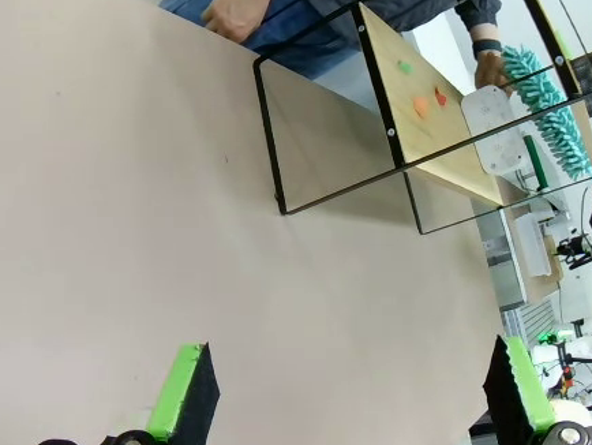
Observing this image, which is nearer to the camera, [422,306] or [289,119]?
[289,119]

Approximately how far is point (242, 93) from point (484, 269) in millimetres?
835

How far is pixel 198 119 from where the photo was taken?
19.57 inches

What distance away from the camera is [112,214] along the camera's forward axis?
38.0 cm

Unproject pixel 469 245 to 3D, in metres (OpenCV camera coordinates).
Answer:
(0.404, 0.053, 1.102)

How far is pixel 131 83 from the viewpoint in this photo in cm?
43.6

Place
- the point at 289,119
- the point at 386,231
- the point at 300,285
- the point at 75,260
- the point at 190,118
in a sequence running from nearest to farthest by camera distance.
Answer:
the point at 75,260 < the point at 190,118 < the point at 300,285 < the point at 289,119 < the point at 386,231

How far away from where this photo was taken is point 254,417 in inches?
16.96

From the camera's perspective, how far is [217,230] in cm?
47.3

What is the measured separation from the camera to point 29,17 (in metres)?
0.359

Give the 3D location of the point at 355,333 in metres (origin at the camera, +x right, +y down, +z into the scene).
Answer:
(0.074, 0.140, 0.606)

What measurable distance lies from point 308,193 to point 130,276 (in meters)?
0.298

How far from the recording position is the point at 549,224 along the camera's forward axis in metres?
2.617

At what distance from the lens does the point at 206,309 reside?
430 millimetres

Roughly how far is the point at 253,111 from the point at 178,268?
0.241 meters

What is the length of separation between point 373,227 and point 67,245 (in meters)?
0.490

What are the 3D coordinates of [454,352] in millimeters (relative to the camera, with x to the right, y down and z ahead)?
(290, 240, 854)

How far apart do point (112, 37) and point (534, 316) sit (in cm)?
229.2

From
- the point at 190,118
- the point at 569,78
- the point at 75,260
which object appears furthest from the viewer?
the point at 190,118

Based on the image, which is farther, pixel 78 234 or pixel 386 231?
pixel 386 231

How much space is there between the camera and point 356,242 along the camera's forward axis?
682 mm

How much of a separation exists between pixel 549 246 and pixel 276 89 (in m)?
2.337

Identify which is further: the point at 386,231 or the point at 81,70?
the point at 386,231
